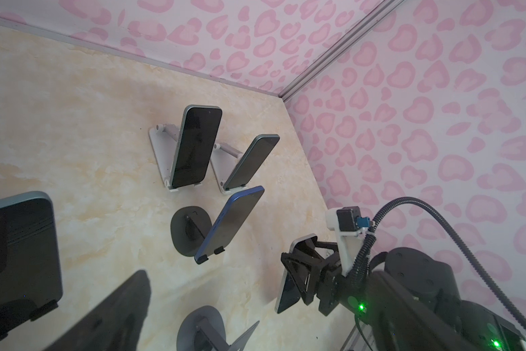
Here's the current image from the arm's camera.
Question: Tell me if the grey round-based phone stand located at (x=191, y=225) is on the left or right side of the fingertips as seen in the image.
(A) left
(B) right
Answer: A

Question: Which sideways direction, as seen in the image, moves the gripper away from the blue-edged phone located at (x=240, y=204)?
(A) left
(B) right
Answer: B

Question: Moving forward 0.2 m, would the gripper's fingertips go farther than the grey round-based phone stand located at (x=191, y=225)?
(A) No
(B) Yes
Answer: A

